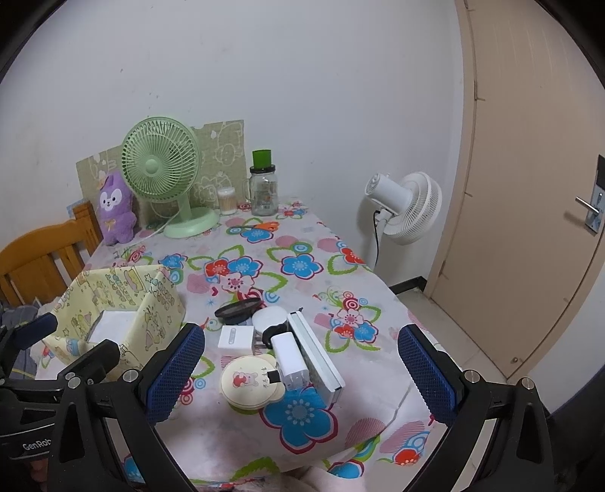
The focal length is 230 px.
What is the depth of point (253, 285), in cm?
40.4
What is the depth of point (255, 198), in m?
0.619
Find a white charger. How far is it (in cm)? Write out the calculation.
Position in the image: (289, 358)
Opposite edges: (277, 364), (303, 358)
Apparent span = sqrt((303 - 277)^2 + (364 - 358)^2) = 27 px
Physical span: about 2.8 cm
Depth = focal length * physical span / apparent span = 230 * 2.8 / 27 = 23.9 cm
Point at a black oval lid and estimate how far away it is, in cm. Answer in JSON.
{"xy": [238, 307], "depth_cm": 32.5}
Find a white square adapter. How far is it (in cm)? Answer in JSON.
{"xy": [236, 337], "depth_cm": 28.1}
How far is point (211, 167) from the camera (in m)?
0.656
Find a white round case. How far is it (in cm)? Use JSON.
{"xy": [269, 319], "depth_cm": 31.6}
